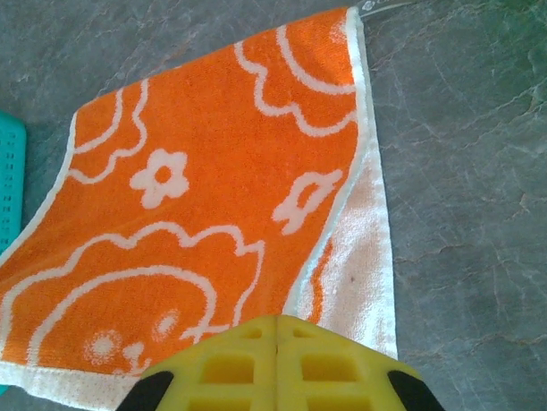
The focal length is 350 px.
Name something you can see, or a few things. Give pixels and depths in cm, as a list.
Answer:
- towel [195,231]: 23.8 cm

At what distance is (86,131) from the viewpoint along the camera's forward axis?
29.3 centimetres

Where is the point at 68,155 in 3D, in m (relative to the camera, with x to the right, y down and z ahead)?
(-0.172, -0.042, 0.294)

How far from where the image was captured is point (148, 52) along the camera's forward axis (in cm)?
30.1

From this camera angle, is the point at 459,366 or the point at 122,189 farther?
the point at 122,189

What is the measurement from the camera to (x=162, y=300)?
212 mm

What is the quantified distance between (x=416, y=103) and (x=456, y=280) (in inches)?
4.14

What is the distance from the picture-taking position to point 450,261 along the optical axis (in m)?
0.195

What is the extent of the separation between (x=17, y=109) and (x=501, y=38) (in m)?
0.450

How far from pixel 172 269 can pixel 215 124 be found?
105mm

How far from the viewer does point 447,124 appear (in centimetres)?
19.8

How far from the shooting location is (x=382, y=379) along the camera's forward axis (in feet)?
0.201

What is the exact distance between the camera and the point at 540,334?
176 millimetres

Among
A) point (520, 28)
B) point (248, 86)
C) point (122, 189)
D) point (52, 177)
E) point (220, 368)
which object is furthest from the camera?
point (52, 177)

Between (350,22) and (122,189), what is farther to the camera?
(122,189)

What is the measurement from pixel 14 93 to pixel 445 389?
1.586ft

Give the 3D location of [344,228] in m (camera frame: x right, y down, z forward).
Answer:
(0.043, 0.014, 0.209)

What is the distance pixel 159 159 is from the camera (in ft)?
0.883
